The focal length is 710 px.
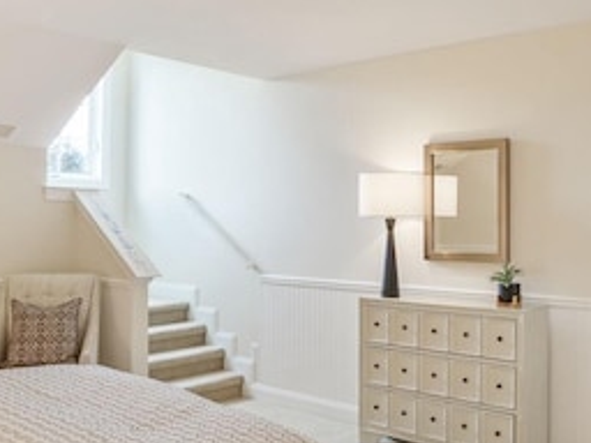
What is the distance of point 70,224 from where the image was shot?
5243 mm

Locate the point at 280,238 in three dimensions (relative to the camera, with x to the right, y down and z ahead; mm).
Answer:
(-91, 122, 5118)

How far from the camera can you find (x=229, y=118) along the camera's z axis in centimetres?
546

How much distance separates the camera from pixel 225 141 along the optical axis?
550cm

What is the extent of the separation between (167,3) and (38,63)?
1254 millimetres

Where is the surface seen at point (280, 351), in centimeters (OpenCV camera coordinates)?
(-9, 93, 512)

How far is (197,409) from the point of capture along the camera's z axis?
239 cm

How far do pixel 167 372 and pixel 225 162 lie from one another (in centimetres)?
160

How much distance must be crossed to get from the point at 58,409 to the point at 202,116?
3.60 metres

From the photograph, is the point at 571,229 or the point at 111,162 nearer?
the point at 571,229

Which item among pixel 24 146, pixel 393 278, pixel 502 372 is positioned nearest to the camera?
pixel 502 372

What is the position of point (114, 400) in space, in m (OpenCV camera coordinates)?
(-0.61, 0.61, 2.49)

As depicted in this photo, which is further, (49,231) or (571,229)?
(49,231)

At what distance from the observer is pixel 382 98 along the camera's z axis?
14.8 ft

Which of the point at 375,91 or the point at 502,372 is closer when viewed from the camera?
the point at 502,372

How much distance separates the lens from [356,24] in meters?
3.74

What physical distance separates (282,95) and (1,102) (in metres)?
1.80

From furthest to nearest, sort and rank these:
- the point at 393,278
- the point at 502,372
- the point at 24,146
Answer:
the point at 24,146, the point at 393,278, the point at 502,372

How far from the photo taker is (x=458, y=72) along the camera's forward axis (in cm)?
411

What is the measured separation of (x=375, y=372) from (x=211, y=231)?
2034mm

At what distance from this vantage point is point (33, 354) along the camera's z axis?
14.6 ft

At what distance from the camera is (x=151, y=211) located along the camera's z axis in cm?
619

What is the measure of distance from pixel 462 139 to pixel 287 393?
220 centimetres
